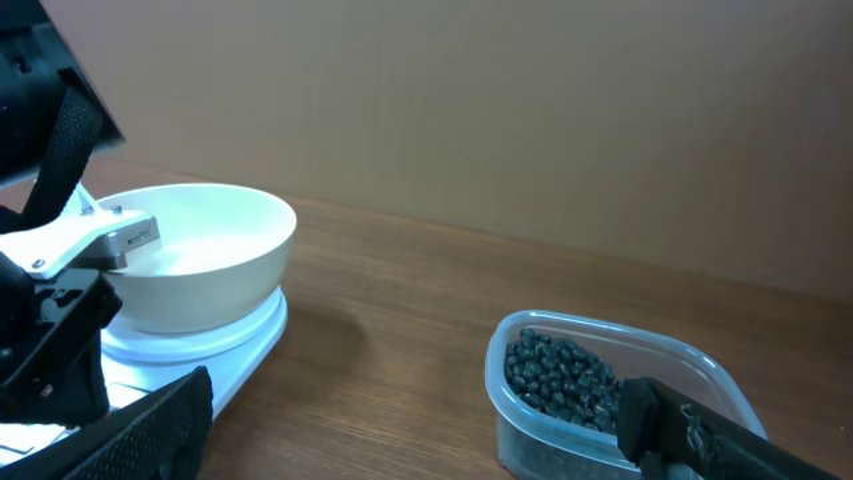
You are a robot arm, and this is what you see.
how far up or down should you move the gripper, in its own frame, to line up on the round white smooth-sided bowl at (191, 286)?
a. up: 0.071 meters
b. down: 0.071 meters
b

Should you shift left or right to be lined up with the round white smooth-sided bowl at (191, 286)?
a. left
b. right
a

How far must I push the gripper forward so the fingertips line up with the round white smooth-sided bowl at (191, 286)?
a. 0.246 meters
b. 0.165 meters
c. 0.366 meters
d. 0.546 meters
b

